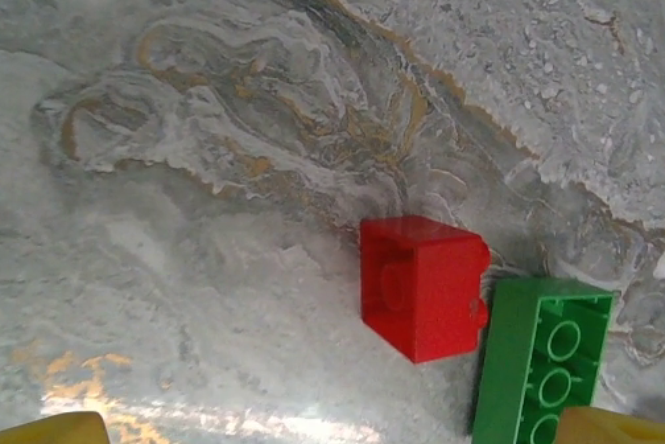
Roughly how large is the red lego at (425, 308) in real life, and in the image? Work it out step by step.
Actual span: about 3.9 cm
Edges: (425, 218), (425, 361)
Apparent span = 361 - 218 = 143 px
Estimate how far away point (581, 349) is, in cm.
17.0
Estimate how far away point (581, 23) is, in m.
0.164
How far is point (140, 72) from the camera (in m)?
0.122
